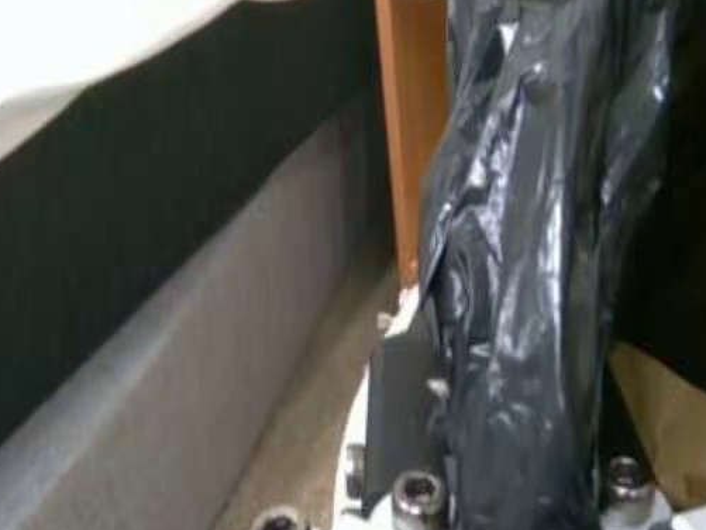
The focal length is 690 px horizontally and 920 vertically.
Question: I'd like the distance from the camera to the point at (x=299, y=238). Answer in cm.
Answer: about 60 centimetres

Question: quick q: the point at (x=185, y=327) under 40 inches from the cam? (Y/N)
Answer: Y

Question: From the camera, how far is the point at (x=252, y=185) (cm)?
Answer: about 52 centimetres

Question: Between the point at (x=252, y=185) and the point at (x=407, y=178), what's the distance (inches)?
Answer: about 6 inches

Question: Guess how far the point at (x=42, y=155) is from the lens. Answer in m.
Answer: about 0.36 metres

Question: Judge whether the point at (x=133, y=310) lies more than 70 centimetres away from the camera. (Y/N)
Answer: N

